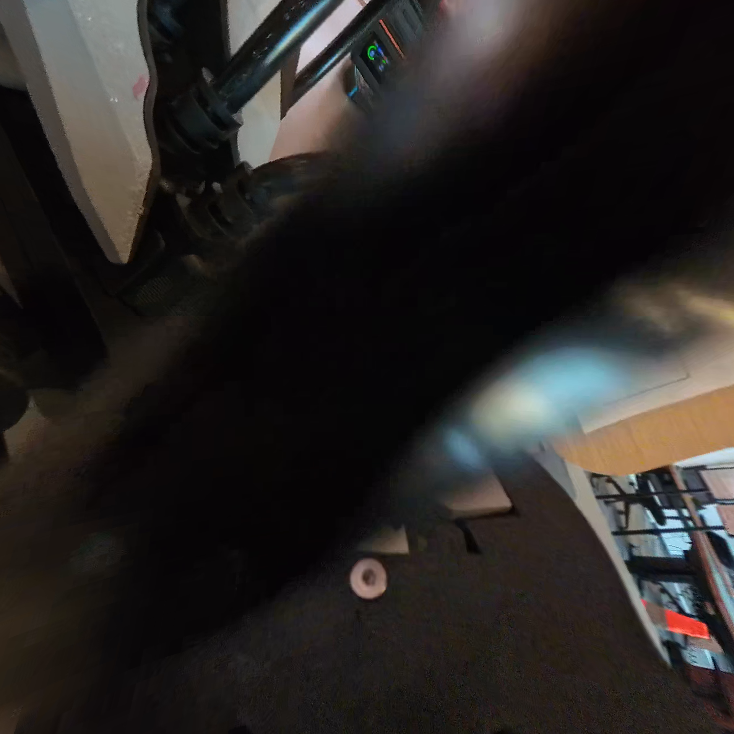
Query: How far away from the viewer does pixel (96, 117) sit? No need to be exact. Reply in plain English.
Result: I'd estimate 7 centimetres.
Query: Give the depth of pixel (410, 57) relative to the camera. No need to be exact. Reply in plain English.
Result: 42 centimetres.
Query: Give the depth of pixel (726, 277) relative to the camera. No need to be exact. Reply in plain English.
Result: Pixel (726, 277) sits about 8 centimetres away.
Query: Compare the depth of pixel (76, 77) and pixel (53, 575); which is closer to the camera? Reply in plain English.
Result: Pixel (76, 77) is closest.
